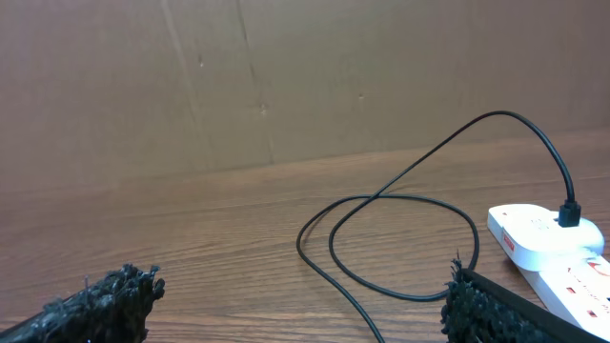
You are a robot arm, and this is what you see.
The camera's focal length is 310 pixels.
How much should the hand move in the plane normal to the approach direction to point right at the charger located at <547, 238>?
21.0 cm right, 9.2 cm down
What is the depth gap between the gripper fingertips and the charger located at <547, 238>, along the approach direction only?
14.5 cm
